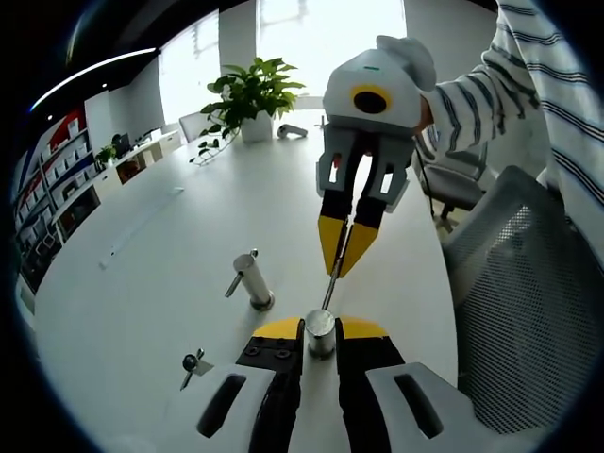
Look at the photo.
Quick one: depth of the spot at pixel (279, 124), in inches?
That's 33.9in.
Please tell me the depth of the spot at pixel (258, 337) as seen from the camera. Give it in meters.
Roughly 0.082m from the viewpoint.
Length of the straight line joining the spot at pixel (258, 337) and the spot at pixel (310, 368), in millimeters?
It's about 97mm.
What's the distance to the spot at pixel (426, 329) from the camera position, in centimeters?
That's 16.4cm.
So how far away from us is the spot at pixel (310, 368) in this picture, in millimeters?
I'd estimate 146mm.
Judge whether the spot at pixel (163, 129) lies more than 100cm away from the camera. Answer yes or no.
yes
